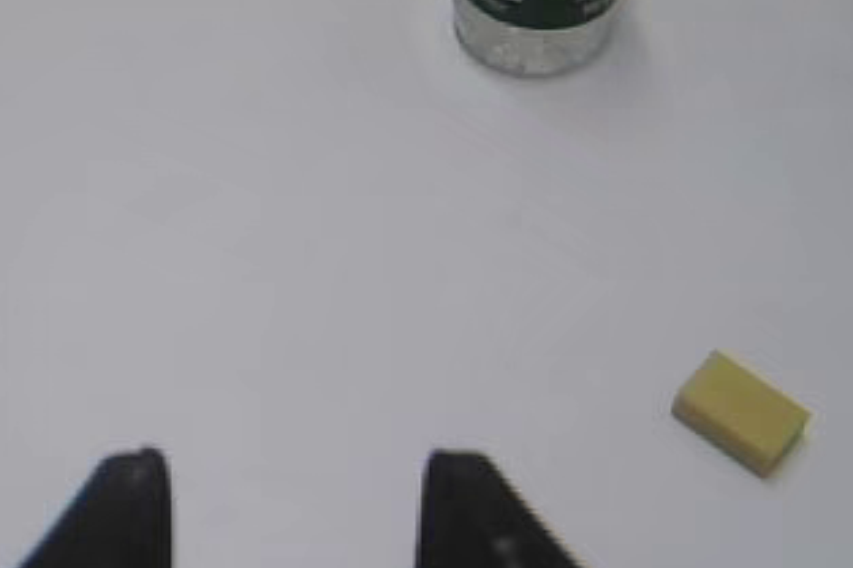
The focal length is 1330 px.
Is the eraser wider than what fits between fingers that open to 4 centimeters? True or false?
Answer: false
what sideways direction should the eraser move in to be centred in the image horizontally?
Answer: left
